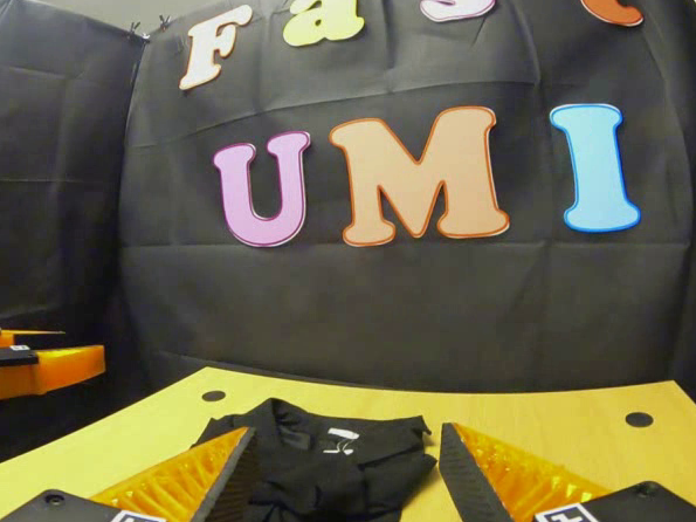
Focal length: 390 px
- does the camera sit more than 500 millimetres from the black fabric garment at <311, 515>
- no
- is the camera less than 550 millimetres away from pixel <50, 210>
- no
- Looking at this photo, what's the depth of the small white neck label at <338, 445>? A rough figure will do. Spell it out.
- five hundred five millimetres
